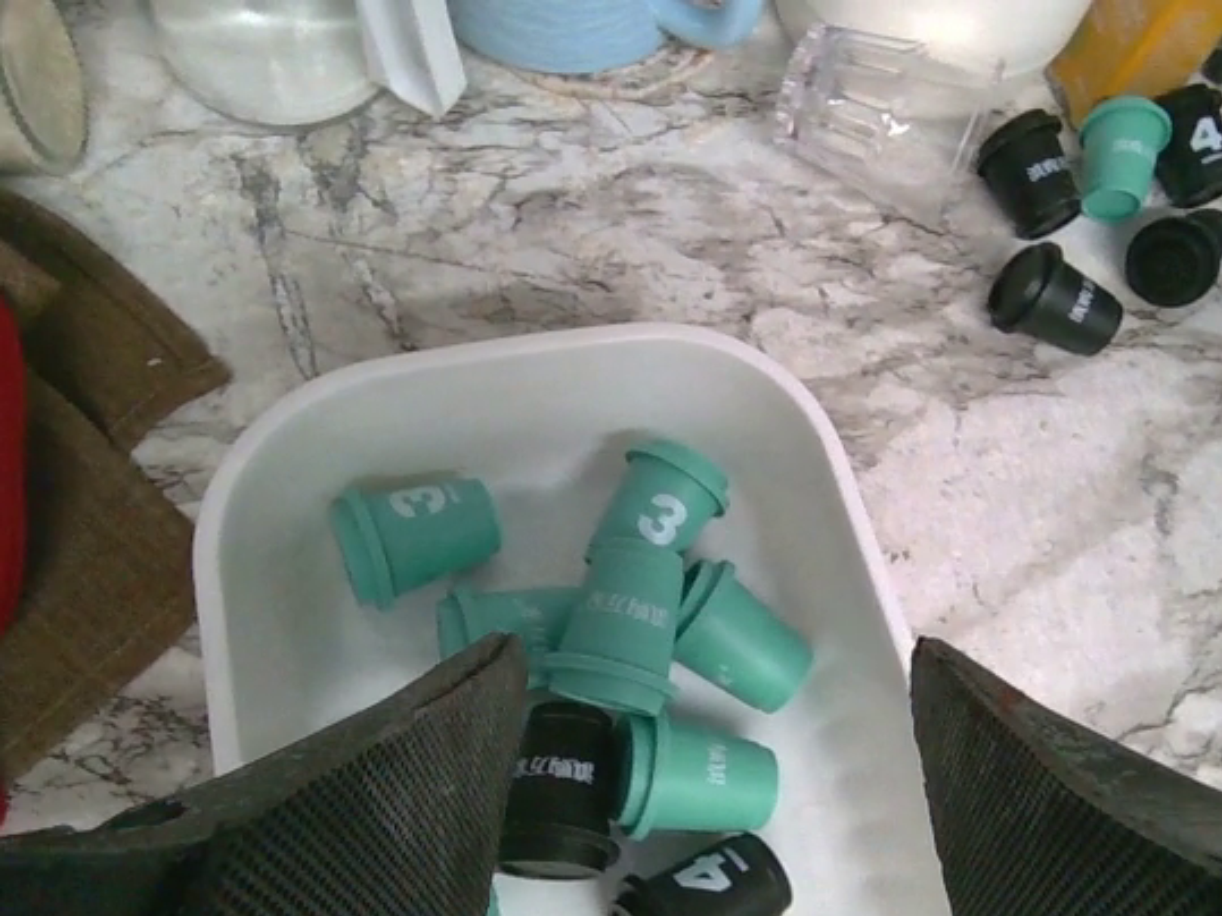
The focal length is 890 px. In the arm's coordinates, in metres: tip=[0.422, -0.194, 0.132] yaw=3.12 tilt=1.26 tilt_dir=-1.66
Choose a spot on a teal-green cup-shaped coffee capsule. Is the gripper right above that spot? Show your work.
Teal-green cup-shaped coffee capsule: pixel (404, 538)
Spot straight below the gripper: (632, 742)
Gap right in the image ≈ -0.064 m
Gap up in the image ≈ 0.054 m
Image right, in the arm's axes = (cos(yaw), sin(yaw)) = (cos(3.12), sin(3.12)) = (-1.000, 0.022)
Image up, in the arm's axes = (-sin(yaw), cos(yaw)) = (-0.022, -1.000)
Move = gap right × image right + gap up × image up = -0.064 × (-1.000, 0.022) + 0.054 × (-0.022, -1.000) = (0.063, -0.055) m
New position = tip + move = (0.422, -0.194) + (0.063, -0.055) = (0.485, -0.249) m
Length of the move = √(0.063² + (-0.055)²) = 0.084 m
Lined up (within 0.02 m)? 0.084 ≥ 0.02, so no
